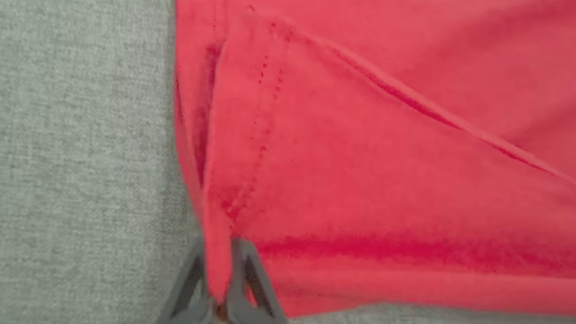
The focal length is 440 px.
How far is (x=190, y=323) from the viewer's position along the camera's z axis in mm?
72

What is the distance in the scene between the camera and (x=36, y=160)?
9.8 cm

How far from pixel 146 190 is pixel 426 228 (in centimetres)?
8.1

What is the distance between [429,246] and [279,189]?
48 mm

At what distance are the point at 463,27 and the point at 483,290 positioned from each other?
0.11 m

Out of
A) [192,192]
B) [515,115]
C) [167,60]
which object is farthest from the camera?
[515,115]

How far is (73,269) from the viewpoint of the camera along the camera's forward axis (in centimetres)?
9.0

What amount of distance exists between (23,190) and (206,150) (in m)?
0.05

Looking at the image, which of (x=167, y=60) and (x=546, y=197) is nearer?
(x=167, y=60)

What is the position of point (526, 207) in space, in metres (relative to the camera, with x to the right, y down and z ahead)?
(0.074, 0.015, 0.151)

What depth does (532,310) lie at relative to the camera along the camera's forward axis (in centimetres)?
14.3

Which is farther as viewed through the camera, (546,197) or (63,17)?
(546,197)

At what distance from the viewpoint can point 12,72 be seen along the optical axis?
107 mm

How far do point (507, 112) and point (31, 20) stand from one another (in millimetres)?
168

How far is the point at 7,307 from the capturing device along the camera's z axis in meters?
0.08

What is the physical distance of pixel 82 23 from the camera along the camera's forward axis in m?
0.12

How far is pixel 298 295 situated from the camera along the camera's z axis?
111 millimetres

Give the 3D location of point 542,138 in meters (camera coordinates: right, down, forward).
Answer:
(0.094, -0.008, 0.182)

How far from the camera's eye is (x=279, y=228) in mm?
115

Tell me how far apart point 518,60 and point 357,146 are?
108 mm

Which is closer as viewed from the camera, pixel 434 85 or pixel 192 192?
pixel 192 192

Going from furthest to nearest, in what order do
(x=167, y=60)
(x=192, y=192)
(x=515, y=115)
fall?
(x=515, y=115) > (x=167, y=60) > (x=192, y=192)

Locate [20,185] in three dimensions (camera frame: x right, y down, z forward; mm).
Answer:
(-63, 5, 94)
